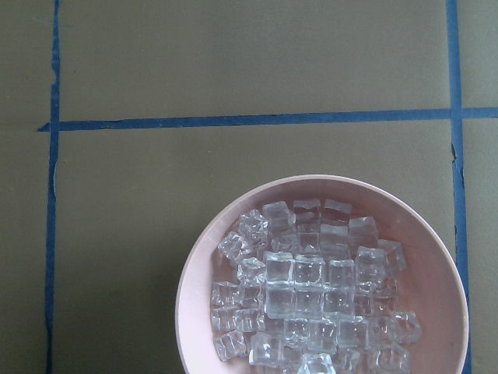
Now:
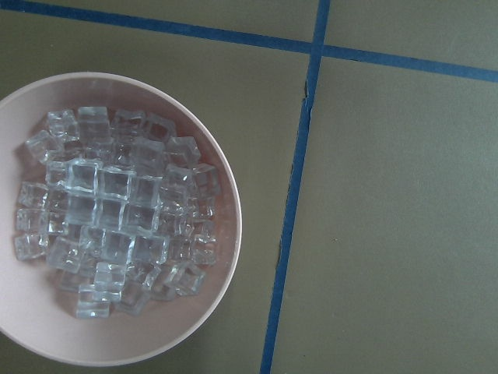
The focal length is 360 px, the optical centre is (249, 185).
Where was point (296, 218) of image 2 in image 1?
[469, 279]
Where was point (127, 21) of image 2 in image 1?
[274, 119]
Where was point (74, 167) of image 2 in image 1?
[268, 262]
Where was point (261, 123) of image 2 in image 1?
[416, 190]
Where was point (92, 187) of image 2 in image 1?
[286, 279]
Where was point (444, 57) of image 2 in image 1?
out of view
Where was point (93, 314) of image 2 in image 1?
out of view
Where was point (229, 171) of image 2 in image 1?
[442, 247]
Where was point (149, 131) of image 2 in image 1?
[327, 217]
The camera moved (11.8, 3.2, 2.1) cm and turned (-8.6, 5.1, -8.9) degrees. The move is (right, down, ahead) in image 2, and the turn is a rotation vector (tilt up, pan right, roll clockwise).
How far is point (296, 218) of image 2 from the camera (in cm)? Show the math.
Match in image 1: (469, 279)
Lens distortion: small
With the camera's turn undone = (469, 279) rotated by (8.6, -5.1, 8.9) degrees = (410, 248)
Parallax in x = 410 − 296 = 114 px
Pixels from centre = 410 − 249 = 161 px
Depth = (focal length × move right − pixels from centre × move ahead) ÷ parallax = (360 × 11.8 − 161 × 2.1) ÷ 114 = (4248 − 338.1) ÷ 114 = 3909.9 ÷ 114 = 34.3 cm
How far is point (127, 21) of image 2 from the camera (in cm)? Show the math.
Match in image 1: (274, 119)
Lens distortion: small
With the camera's turn undone = (274, 119) rotated by (8.6, -5.1, 8.9) degrees = (257, 64)
Parallax in x = 257 − 127 = 130 px
Pixels from centre = 257 − 249 = 8 px
Depth = (focal length × move right − pixels from centre × move ahead) ÷ parallax = (360 × 11.8 − 8 × 2.1) ÷ 130 = (4248 − 16.8) ÷ 130 = 4231.2 ÷ 130 = 32.5 cm
